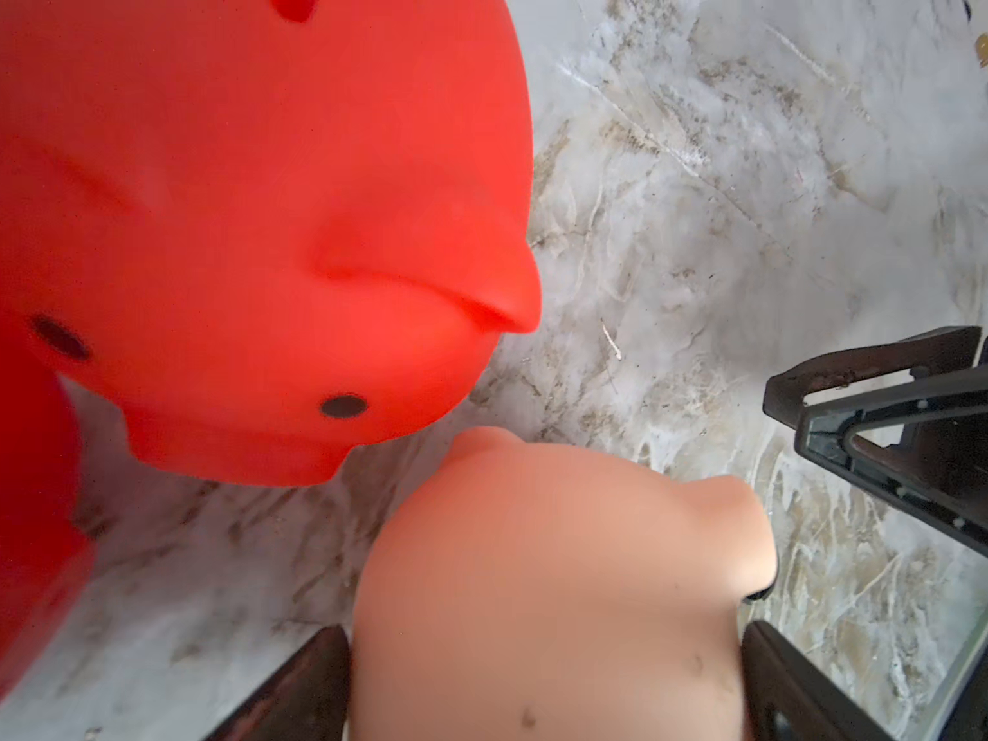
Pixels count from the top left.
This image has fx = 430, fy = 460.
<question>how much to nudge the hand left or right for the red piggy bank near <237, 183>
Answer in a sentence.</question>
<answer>The side offset from the fingertips to the red piggy bank near <237, 183> works out to 42 millimeters left.</answer>
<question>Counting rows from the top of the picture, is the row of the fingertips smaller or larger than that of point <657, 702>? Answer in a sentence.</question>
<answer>The row number is smaller for the fingertips.</answer>
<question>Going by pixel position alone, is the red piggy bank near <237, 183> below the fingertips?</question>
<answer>No.</answer>
